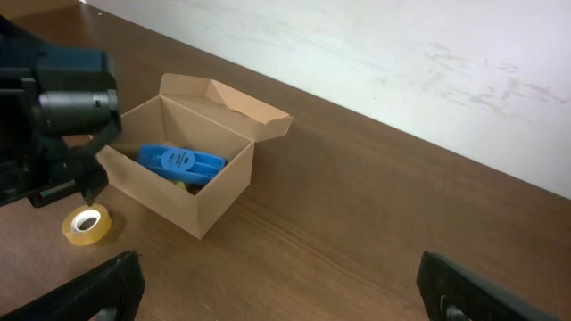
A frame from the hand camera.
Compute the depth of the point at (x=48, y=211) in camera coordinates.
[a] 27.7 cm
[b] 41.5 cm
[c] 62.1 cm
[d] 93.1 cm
b
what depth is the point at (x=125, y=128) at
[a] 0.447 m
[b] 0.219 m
a
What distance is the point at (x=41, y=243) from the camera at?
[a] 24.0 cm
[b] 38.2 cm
b
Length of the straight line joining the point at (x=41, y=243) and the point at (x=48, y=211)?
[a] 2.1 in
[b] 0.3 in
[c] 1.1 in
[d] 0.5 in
a
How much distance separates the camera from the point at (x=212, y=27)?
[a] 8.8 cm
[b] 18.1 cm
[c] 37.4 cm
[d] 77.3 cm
d
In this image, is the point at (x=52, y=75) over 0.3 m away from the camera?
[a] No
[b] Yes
a
